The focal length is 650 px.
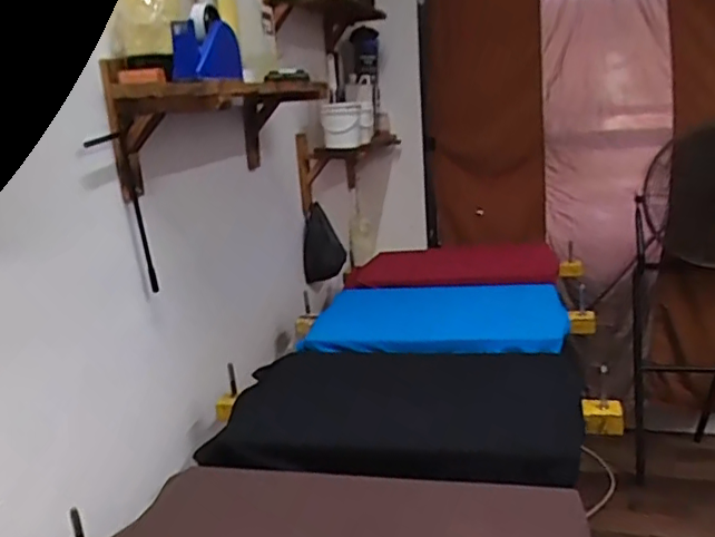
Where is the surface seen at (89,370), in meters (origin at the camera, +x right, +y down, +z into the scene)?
(-0.499, 0.190, 1.205)

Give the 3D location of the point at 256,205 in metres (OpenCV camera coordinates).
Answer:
(-0.276, -0.172, 1.771)

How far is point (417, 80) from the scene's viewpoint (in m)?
2.26

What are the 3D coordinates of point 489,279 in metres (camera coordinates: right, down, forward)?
(0.418, 0.034, 2.047)

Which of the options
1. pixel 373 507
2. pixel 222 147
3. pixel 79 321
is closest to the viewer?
pixel 373 507

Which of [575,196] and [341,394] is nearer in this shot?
[341,394]

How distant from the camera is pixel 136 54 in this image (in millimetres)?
1067

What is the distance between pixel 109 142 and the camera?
1111mm

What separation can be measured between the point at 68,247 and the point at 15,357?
0.21 meters

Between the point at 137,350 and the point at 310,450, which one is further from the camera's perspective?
the point at 137,350

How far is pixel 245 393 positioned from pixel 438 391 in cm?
43.5

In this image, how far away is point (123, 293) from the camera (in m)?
1.21

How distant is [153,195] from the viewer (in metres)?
1.62

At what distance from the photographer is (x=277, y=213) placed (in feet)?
6.13

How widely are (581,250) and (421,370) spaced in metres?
1.18

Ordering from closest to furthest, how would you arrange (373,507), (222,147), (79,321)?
(373,507), (79,321), (222,147)

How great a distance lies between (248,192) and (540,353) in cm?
86.3

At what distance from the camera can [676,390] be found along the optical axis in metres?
2.41

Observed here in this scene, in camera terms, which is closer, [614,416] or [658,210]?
[614,416]

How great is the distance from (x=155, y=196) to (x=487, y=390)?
0.93m

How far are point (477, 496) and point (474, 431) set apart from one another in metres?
0.60

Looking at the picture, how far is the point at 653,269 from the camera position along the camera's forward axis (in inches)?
84.49

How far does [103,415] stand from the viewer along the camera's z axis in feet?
4.02
